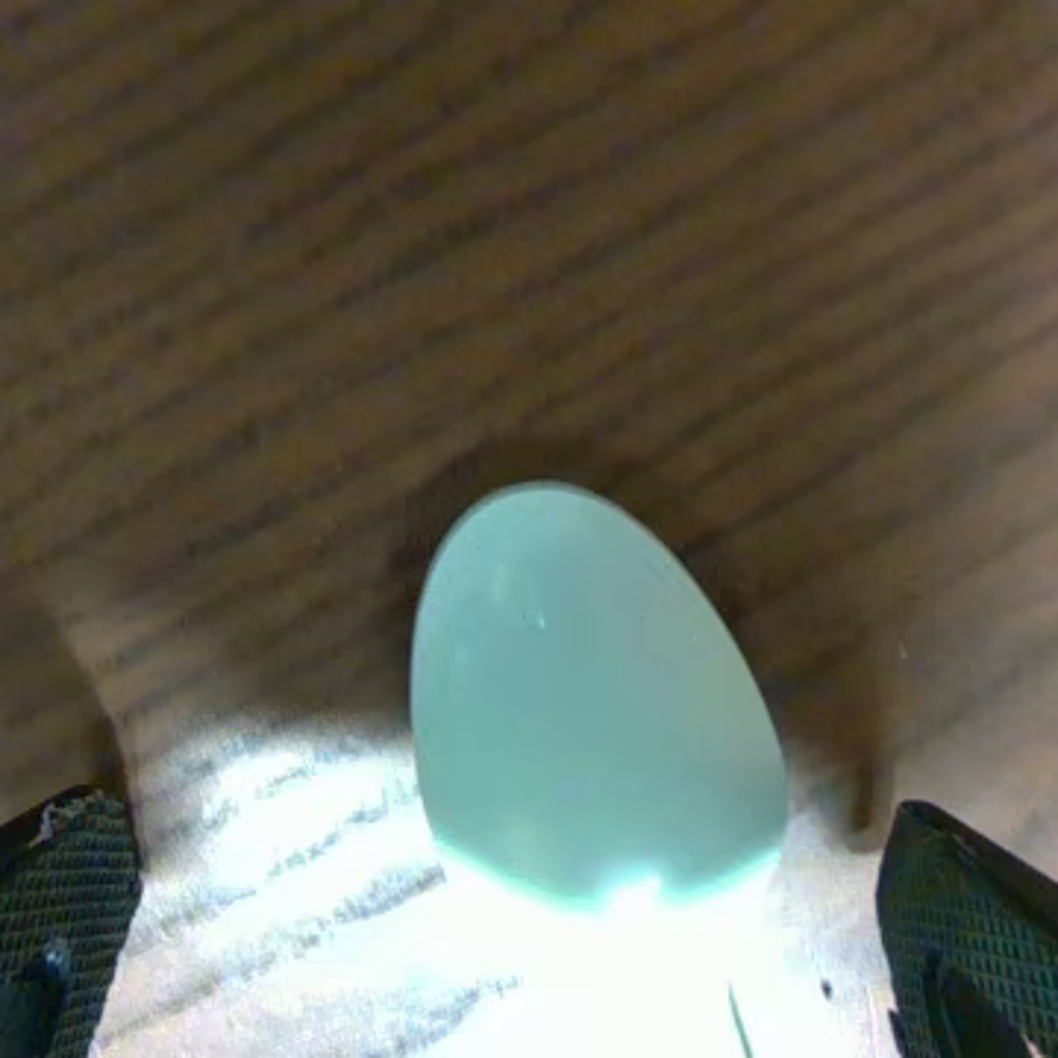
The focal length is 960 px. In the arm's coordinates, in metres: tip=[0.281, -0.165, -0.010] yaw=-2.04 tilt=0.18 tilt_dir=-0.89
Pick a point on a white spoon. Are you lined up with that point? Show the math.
White spoon: at (595, 692)
Where the gripper would land: (489, 875)
Error right in the picture ~ 0.008 m
Error up in the picture ~ 0.021 m
Picture right, in the arm's axes = (cos(yaw), sin(yaw)) = (cos(-2.04), sin(-2.04)) = (-0.452, -0.892)
Picture up, in the arm's axes = (-sin(yaw), cos(yaw)) = (0.892, -0.452)
Move = error right * picture right + error up * picture up = 0.008 * (-0.452, -0.892) + 0.021 * (0.892, -0.452) = (0.015, -0.017) m
Target = tip + move = (0.281, -0.165) + (0.015, -0.017) = (0.296, -0.182) m
Distance to move = sqrt(0.015**2 + (-0.017)**2) = 0.023 m
Lined up (within 0.02 m)? 0.023 >= 0.02, so no
